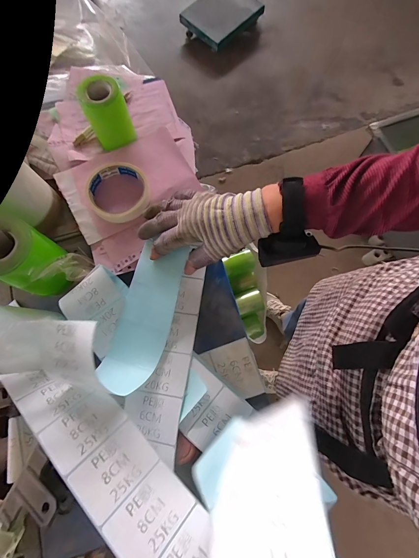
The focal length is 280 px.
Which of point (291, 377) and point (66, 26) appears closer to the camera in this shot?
point (291, 377)

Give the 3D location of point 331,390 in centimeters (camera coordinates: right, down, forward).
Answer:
(17.1, 15.6, 38.5)

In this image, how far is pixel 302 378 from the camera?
1.663 feet

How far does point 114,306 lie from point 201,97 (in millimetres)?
1898

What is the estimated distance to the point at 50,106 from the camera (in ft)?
1.53

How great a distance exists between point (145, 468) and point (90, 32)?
114.6 cm

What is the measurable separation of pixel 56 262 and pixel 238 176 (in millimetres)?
1352

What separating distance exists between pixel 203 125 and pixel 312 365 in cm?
145.3

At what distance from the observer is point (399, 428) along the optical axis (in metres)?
0.23

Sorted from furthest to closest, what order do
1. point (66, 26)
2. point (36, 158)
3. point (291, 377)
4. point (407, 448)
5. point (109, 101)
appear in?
point (66, 26)
point (291, 377)
point (36, 158)
point (109, 101)
point (407, 448)

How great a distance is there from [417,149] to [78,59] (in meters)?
0.91

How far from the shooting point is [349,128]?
1.66 meters

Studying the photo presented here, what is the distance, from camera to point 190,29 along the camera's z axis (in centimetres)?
178.8

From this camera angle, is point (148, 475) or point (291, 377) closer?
point (148, 475)

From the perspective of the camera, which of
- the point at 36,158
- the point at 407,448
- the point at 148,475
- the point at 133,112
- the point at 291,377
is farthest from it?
the point at 291,377

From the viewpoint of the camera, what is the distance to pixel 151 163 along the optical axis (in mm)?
431

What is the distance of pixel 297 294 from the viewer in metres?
1.27

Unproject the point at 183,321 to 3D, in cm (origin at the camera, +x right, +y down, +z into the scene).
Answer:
(-3.4, 5.6, 36.4)

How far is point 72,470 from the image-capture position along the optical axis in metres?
0.25

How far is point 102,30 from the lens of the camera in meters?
0.86

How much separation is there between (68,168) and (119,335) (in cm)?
27.1

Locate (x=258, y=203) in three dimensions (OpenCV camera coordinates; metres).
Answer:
(0.053, -0.082, 0.297)

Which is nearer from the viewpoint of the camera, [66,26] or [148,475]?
[148,475]
